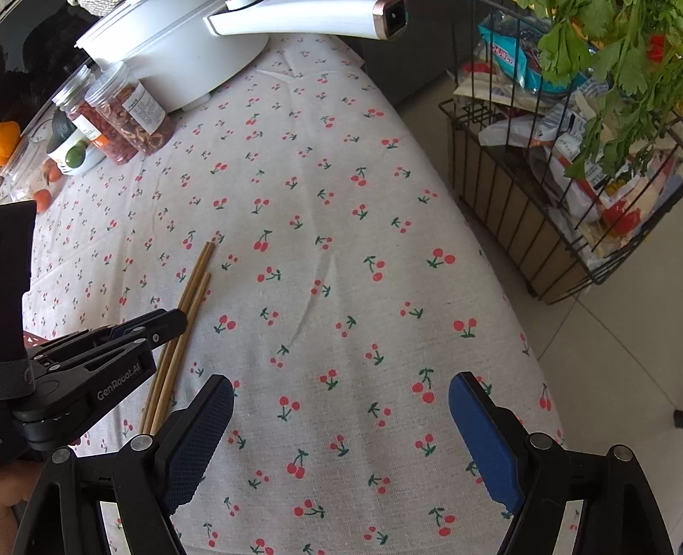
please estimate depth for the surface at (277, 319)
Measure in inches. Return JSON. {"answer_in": 7.9}
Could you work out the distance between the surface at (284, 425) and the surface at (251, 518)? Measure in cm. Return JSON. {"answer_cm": 6.9}
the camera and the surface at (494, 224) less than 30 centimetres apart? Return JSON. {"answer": false}
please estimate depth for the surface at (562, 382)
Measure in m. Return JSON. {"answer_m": 0.416}
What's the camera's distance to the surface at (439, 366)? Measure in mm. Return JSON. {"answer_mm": 165}
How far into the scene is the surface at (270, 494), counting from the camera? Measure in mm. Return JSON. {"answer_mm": 157}
